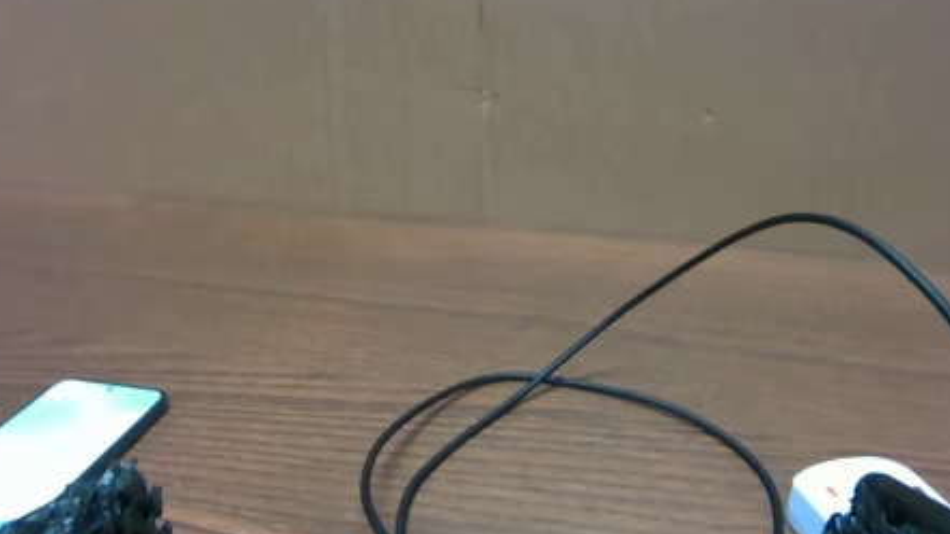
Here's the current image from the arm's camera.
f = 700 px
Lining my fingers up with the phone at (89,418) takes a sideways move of 23.7 cm to the left.
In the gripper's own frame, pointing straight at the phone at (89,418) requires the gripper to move down.
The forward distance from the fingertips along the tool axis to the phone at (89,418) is 24.0 cm.
